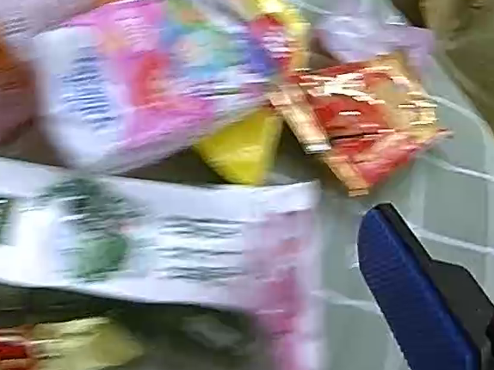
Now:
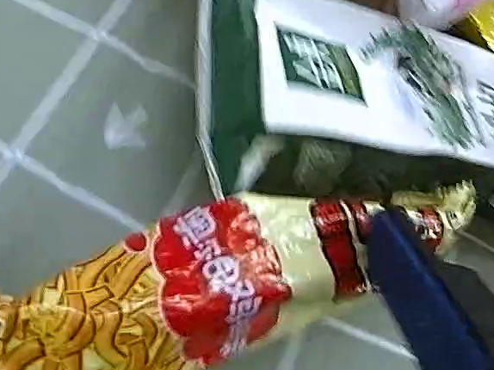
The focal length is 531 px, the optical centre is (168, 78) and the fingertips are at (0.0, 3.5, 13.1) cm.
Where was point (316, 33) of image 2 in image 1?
out of view
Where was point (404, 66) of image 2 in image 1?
[78, 209]
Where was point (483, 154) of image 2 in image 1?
[126, 288]
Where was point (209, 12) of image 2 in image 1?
out of view
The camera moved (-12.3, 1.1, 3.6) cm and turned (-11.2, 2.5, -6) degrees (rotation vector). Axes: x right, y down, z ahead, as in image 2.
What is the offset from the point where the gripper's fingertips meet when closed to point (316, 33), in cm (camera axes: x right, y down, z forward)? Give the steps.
Match in image 1: out of view, so can't triangulate
Depth ≈ 15.4 cm
Right of the camera = (x - centre x) * depth / focal length = (316 - 168) * 15.4 / 531 = 4.3 cm
Down from the camera = (y - centre y) * depth / focal length = (33 - 78) * 15.4 / 531 = -1.3 cm
From the fingertips = (right, down, depth) - fingertips = (4.3, -1.3, 15.4) - (0.0, 3.5, 13.1) = (4.3, -4.8, 2.3) cm
If I closed now, would that point be between the fingertips? no
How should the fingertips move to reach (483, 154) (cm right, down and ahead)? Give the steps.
Match in image 1: (126, 288)
Lens distortion: too large to triangulate
Depth ≈ 13.9 cm
Right of the camera ≈ 9.5 cm
Down from the camera ≈ 2.3 cm
From the fingertips = (right, down, depth) - fingertips = (9.5, 2.3, 13.9) - (0.0, 3.5, 13.1) = (9.5, -1.2, 0.8) cm
If I closed now, would that point be between the fingertips? no
